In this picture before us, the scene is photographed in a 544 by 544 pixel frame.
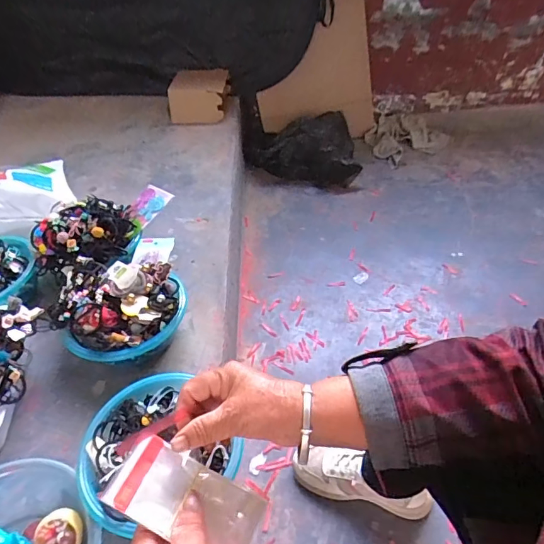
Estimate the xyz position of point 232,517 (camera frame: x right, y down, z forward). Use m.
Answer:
(-0.032, 0.200, 0.357)

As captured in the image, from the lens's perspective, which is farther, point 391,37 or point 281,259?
point 391,37

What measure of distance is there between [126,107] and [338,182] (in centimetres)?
85.9

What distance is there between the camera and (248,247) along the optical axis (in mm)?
1326

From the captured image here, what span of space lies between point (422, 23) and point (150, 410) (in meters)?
1.66

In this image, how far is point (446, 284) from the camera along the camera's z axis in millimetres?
1165

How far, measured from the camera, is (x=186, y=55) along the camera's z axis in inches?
67.36

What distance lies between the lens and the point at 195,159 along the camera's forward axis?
4.456ft

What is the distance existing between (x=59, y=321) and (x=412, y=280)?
0.87 metres

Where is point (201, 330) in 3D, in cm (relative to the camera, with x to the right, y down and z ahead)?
(-13.7, 11.3, 85.6)

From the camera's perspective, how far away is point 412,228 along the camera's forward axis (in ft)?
4.39

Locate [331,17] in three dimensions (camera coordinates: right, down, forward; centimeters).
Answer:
(21.4, -91.2, 157.6)

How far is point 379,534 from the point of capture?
755mm

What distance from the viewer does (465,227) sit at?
133.3cm

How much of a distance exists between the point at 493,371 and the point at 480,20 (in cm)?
171.5

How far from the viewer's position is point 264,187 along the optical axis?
157.5 centimetres

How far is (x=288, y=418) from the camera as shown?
0.35 m

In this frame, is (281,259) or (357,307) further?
(281,259)

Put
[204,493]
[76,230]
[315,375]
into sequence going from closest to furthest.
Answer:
[204,493] < [76,230] < [315,375]

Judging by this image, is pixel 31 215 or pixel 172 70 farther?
pixel 172 70

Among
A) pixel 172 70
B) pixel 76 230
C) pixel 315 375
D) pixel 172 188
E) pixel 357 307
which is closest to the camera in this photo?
pixel 76 230

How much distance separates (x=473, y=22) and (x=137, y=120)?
1.29m

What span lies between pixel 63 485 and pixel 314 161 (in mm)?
1232
